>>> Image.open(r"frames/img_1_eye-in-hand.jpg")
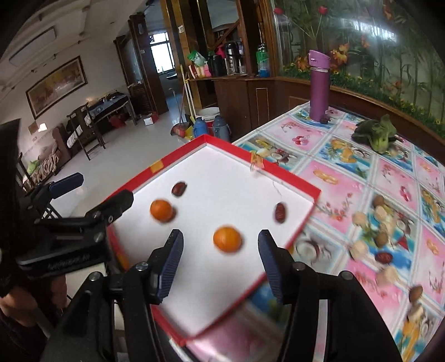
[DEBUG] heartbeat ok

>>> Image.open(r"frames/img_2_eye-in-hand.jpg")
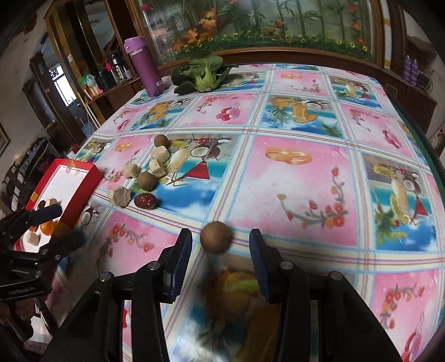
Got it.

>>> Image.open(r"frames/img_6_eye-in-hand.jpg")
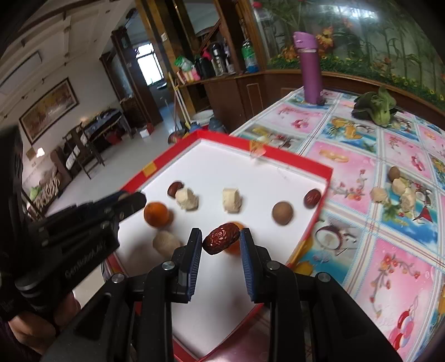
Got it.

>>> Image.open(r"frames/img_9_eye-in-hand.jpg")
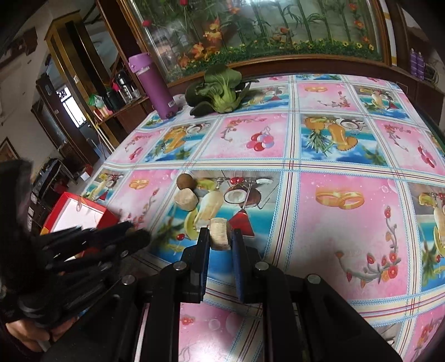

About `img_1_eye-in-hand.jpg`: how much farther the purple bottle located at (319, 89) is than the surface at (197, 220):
0.133 metres
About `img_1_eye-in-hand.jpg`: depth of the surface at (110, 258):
0.088 metres
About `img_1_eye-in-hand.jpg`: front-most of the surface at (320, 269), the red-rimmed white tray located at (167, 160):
The surface at (320, 269)
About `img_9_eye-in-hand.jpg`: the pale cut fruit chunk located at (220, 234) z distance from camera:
0.111 metres
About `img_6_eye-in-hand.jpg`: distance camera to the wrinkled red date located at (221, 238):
0.112 metres
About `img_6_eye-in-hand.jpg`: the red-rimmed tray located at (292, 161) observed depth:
0.223 metres
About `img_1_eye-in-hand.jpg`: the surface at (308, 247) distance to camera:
0.188 metres
